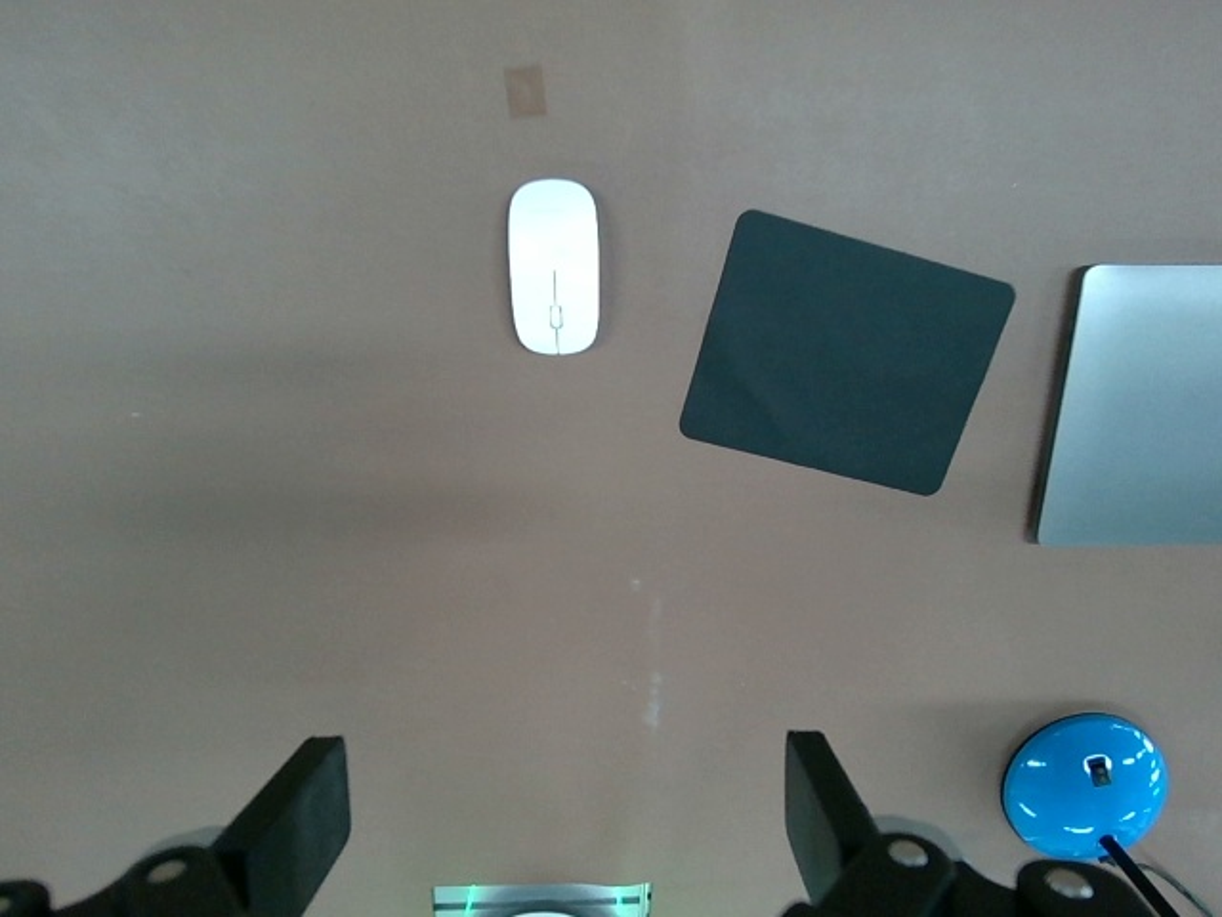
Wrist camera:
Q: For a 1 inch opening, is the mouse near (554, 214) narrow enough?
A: no
